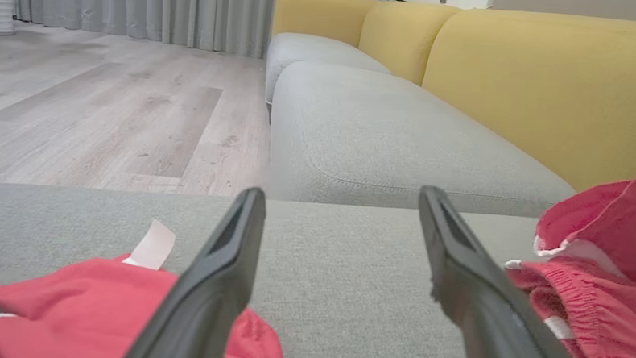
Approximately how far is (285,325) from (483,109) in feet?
3.609

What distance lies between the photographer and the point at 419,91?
1.318 meters

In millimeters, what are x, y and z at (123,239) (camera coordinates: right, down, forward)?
(-152, 48, 317)

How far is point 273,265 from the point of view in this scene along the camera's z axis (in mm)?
310

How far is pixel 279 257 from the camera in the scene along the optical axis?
12.66 inches

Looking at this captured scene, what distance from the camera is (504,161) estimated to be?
29.49 inches

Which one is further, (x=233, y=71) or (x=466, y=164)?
(x=233, y=71)

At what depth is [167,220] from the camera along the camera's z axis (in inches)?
13.93

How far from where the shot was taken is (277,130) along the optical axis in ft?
3.517

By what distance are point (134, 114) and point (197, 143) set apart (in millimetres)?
387

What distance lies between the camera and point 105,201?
1.211 feet

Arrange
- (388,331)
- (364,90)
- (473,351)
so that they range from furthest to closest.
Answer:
(364,90) > (388,331) > (473,351)

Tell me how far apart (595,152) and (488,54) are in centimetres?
54.8

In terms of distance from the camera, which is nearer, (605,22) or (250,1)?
(605,22)

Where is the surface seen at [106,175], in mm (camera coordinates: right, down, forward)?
(-608, -11, 1165)

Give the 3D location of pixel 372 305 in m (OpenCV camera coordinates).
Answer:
(0.039, 0.090, 0.281)

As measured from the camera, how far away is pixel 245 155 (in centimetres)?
146.2

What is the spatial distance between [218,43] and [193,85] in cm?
138.5

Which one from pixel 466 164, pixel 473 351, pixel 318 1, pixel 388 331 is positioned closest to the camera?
pixel 473 351

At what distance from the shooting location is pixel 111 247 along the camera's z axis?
30.7 centimetres

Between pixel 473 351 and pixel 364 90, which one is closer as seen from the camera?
pixel 473 351

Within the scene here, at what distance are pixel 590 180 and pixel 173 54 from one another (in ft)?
9.391

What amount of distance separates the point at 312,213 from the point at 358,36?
2.500 meters
